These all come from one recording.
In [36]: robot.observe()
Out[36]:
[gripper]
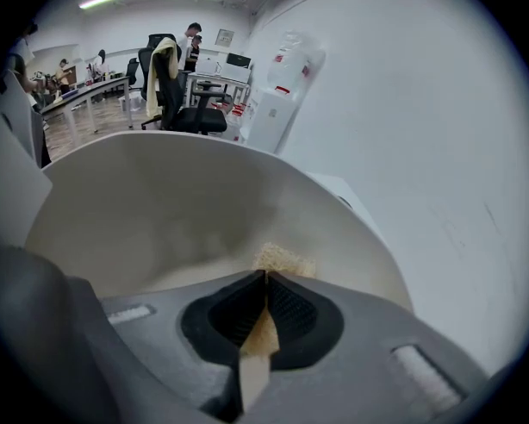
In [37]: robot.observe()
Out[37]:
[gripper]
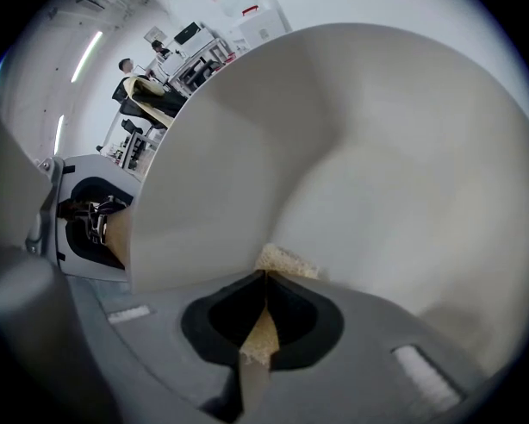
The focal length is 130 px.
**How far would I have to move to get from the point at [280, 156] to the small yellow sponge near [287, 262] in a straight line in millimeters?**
103

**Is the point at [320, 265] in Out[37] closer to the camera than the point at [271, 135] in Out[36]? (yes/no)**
yes

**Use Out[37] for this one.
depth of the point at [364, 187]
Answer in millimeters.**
101

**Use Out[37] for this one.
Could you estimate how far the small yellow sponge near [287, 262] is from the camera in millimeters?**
123

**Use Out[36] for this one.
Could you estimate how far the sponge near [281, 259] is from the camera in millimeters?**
123

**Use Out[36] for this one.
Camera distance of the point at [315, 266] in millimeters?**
125

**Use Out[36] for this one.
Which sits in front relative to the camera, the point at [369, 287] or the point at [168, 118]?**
point at [369, 287]

